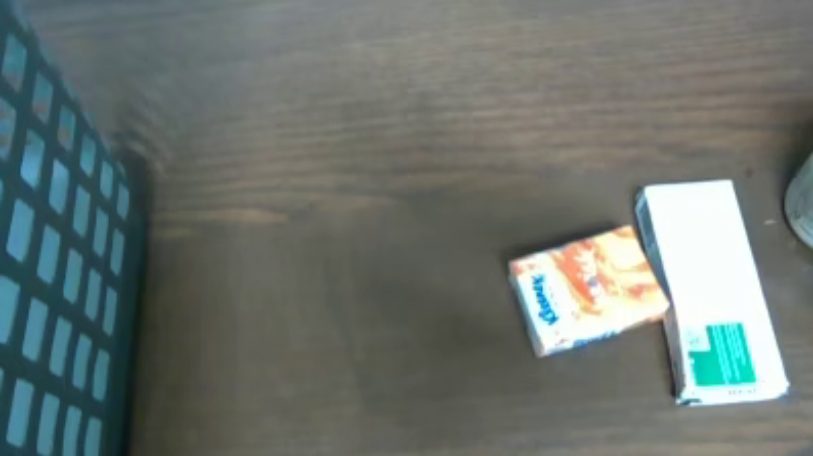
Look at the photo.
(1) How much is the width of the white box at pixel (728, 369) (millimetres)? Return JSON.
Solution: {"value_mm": 47}
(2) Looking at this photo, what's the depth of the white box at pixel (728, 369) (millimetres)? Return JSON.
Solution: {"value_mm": 341}
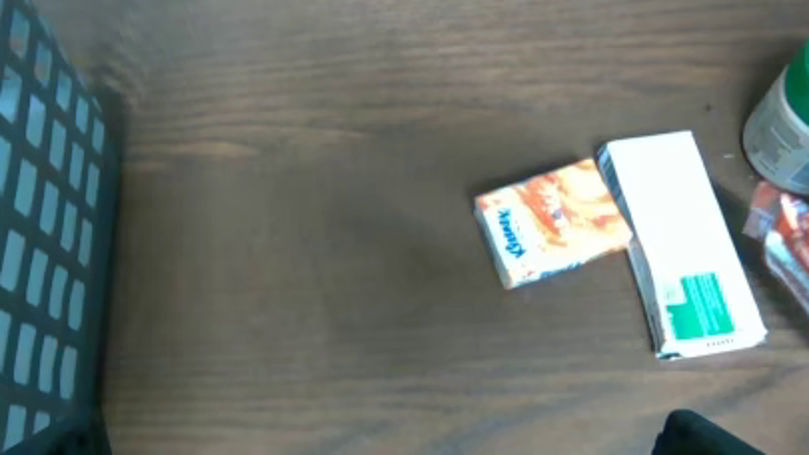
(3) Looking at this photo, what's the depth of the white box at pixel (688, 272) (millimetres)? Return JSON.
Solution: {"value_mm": 346}
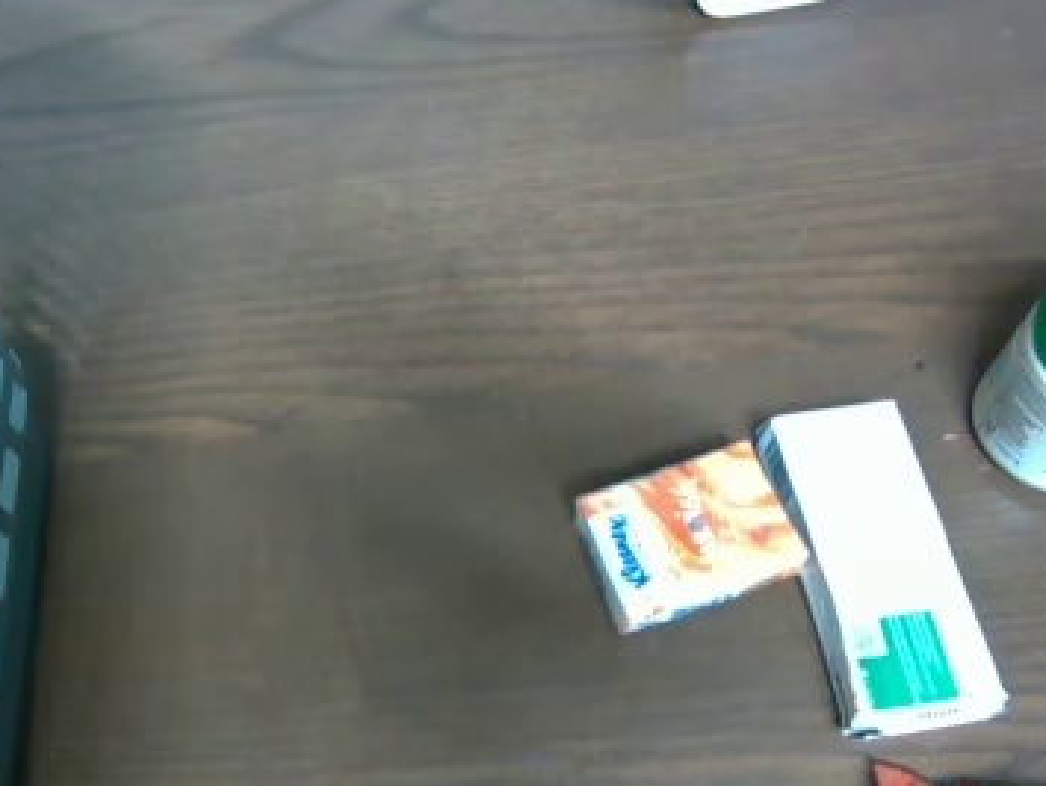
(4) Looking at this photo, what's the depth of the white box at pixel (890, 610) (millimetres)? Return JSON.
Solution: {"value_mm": 345}
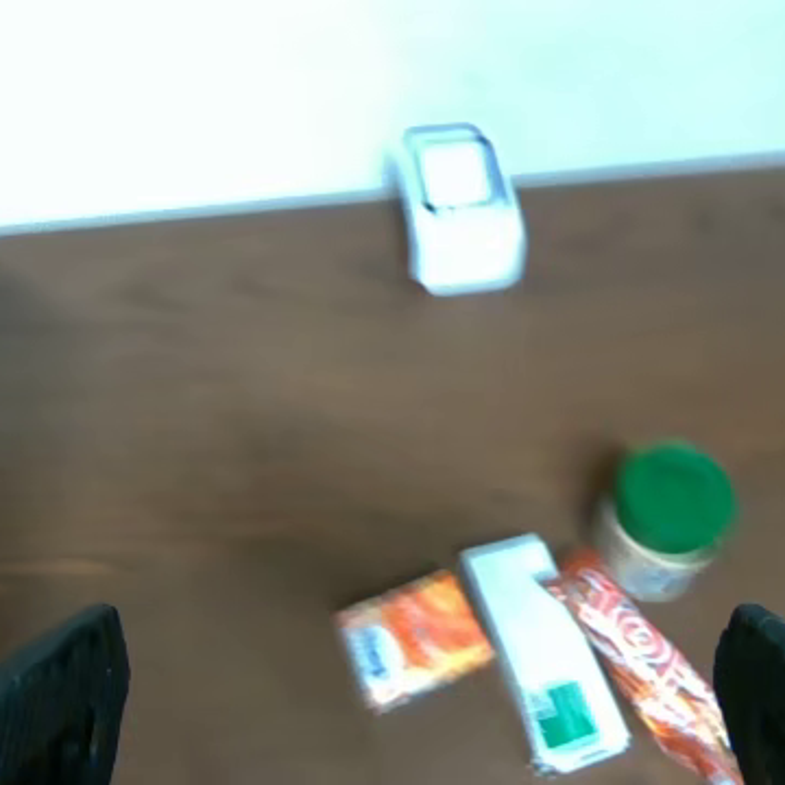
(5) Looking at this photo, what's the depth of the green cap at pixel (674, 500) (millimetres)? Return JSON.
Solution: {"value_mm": 404}
